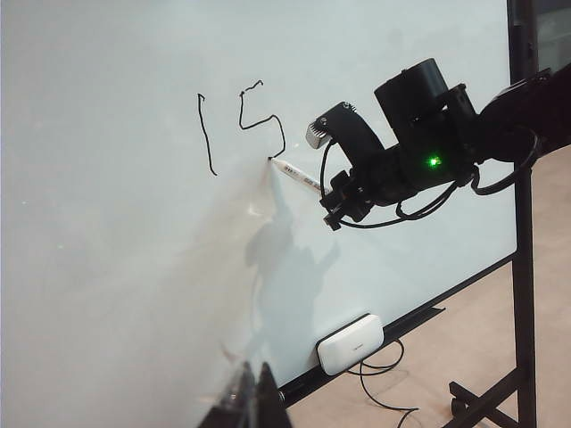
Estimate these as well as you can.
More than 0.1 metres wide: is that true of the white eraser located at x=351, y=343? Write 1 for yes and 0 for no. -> 0
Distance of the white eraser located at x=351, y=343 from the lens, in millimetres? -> Approximately 687 millimetres
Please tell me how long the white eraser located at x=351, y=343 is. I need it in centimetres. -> Approximately 12.8 centimetres
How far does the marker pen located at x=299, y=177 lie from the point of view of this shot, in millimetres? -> Approximately 601 millimetres
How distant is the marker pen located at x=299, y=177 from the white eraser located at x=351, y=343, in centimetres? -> Approximately 30.0 centimetres
